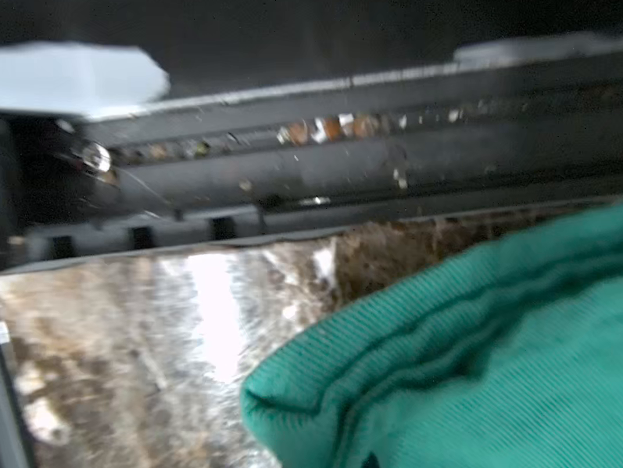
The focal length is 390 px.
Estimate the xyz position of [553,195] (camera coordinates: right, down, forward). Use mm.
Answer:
(72, -11, 111)

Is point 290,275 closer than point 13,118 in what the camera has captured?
Yes

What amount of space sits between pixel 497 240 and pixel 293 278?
61 mm

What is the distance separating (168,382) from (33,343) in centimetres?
4.5

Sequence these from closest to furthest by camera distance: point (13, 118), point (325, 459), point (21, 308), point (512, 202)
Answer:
point (325, 459)
point (512, 202)
point (21, 308)
point (13, 118)

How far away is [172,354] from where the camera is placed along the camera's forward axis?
0.425 ft

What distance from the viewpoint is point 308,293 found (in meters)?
0.122

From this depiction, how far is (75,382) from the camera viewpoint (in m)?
0.135

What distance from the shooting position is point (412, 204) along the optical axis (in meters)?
0.118

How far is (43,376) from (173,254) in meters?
0.061

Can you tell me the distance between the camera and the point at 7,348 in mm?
135

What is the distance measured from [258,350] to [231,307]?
16mm

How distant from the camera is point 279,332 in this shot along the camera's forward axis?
0.125 metres

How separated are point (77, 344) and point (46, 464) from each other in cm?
4.5

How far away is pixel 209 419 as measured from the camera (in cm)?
13.2

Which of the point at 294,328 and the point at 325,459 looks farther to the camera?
the point at 294,328

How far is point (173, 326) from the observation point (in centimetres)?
12.8

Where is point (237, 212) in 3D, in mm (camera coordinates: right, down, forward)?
(-25, -7, 136)

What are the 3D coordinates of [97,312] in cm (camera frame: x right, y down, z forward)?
(-6.8, 2.4, 13.0)

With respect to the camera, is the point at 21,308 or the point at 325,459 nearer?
the point at 325,459

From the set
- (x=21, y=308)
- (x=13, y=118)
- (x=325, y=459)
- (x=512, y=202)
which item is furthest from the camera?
(x=13, y=118)

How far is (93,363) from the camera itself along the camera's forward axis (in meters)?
0.133

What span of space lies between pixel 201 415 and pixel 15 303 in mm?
68
